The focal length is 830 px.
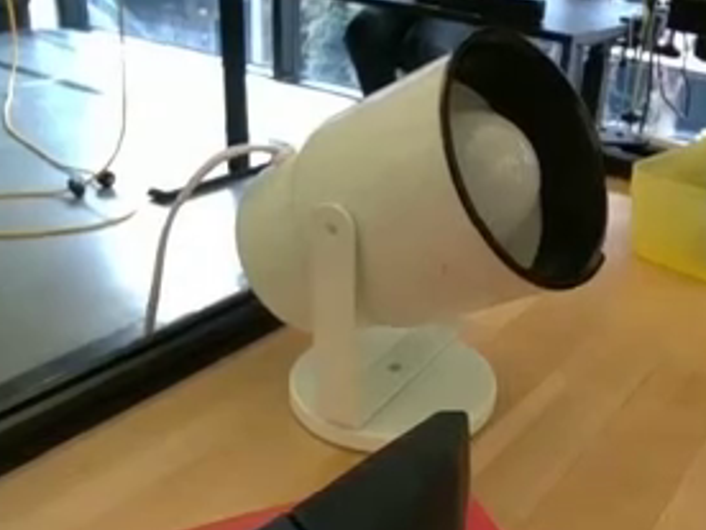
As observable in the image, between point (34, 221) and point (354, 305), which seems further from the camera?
point (34, 221)

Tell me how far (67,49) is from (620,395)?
15.304 feet

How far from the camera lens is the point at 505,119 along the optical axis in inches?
14.28

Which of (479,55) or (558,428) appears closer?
(479,55)

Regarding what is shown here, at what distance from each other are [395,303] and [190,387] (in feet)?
0.454

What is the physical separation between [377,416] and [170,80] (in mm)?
3978

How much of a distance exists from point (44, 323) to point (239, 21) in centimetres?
123.7

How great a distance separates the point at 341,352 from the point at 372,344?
8.2cm

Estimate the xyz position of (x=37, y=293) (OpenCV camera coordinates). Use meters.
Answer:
(-0.844, 0.083, 2.528)

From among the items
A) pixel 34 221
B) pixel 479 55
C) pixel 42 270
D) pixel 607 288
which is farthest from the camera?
pixel 34 221

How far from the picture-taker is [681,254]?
56.2 centimetres

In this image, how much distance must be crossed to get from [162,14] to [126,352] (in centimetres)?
416.1

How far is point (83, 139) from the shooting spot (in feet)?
12.226

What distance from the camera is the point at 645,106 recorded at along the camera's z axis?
248.1 centimetres

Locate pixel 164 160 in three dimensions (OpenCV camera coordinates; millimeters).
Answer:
(-712, -410, 3550)

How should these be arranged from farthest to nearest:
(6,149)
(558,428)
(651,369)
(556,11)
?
(6,149), (556,11), (651,369), (558,428)

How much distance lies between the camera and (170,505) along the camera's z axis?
363mm

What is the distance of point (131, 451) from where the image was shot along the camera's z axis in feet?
1.301

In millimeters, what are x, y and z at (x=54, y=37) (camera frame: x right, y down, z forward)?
(-1512, -1190, 4861)

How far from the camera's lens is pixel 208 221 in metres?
2.390

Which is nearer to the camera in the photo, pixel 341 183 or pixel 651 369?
pixel 341 183

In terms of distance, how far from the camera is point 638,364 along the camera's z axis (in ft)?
1.527

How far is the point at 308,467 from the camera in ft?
1.259
